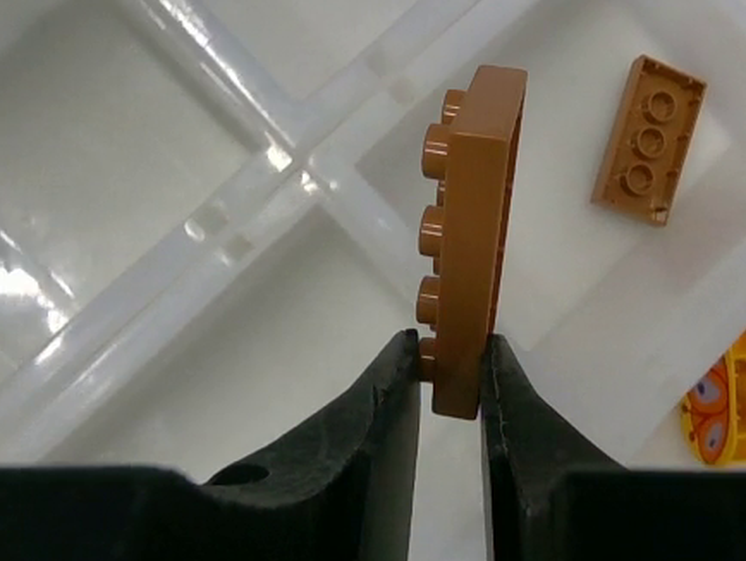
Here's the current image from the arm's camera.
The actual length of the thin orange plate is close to 7.0 centimetres.
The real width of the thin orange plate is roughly 1.5 centimetres.
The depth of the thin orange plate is 11.8 centimetres.
